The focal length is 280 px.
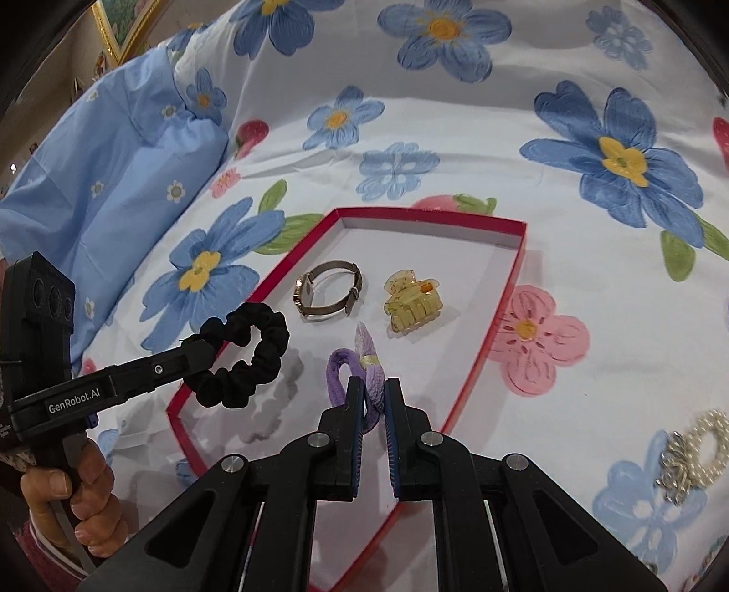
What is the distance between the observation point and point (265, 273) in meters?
0.296

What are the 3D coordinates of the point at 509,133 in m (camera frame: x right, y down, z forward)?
(0.178, -0.230, 0.274)

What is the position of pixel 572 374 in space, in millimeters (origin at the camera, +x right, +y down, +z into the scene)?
(127, 39, 139)

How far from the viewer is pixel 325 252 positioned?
293mm

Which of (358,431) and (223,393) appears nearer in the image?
(358,431)

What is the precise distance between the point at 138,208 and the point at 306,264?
474 mm

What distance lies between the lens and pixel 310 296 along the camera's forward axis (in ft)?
0.822

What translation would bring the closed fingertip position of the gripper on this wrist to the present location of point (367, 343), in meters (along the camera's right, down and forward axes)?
(-0.002, -0.021, 0.013)

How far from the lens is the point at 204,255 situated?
1.214 feet

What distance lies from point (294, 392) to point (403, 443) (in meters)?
0.140

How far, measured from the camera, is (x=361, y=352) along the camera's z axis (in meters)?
0.139

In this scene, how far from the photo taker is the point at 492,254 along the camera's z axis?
215 millimetres

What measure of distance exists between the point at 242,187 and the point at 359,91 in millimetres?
267

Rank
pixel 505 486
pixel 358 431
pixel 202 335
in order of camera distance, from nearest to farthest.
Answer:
1. pixel 505 486
2. pixel 358 431
3. pixel 202 335

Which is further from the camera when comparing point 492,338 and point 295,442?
point 492,338

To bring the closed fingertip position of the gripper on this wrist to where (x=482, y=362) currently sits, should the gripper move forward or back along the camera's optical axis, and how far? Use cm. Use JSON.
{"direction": "forward", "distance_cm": 3.0}

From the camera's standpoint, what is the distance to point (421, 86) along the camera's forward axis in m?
0.302

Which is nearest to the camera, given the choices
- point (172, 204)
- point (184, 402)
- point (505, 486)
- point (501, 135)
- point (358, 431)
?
point (505, 486)

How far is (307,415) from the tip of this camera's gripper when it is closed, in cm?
8.1

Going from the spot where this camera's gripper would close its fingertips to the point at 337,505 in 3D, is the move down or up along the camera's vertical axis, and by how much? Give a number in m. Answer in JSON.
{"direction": "down", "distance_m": 0.076}

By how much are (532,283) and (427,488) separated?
0.575ft

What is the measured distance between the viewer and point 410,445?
79 mm

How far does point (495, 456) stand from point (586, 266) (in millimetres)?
159

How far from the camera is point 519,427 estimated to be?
135 millimetres

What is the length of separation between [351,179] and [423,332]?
25.8 centimetres

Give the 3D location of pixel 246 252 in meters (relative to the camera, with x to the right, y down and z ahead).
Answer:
(-0.159, -0.077, 0.329)

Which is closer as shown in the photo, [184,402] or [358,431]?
[358,431]
